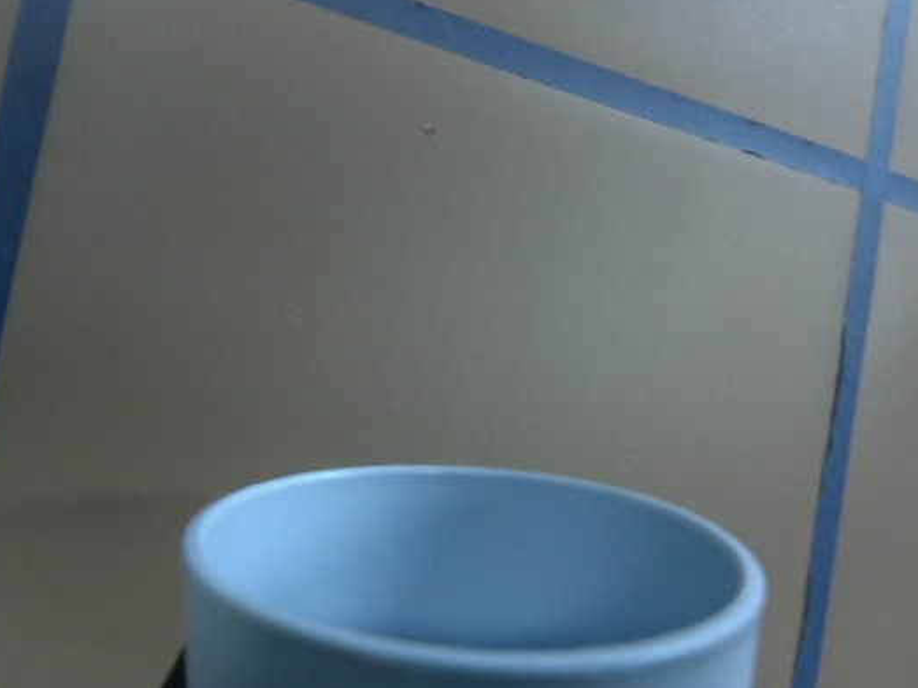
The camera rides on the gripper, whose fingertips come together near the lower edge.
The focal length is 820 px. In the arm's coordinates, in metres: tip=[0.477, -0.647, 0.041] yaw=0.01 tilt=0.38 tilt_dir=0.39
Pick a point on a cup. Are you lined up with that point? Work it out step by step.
Cup: pixel (401, 622)
Going straight down, the gripper lands at: (367, 605)
Error right in the image: about -0.013 m, ignoring height (the point only appears right of the landing spot because of the viewpoint)
Error up in the image: about 0.011 m, ignoring height (the point only appears below the landing spot because of the viewpoint)
Image right, in the arm's axes = (cos(yaw), sin(yaw)) = (cos(0.01), sin(0.01)) = (1.000, 0.010)
Image up, in the arm's axes = (-sin(yaw), cos(yaw)) = (-0.010, 1.000)
Move = error right * image right + error up * image up = -0.013 * (1.000, 0.010) + 0.011 * (-0.010, 1.000) = (-0.013, 0.011) m
Target = tip + move = (0.477, -0.647) + (-0.013, 0.011) = (0.464, -0.636) m
Distance to move = sqrt((-0.013)^2 + 0.011^2) = 0.017 m
Lined up (within 0.02 m)? 0.017 < 0.02, so yes
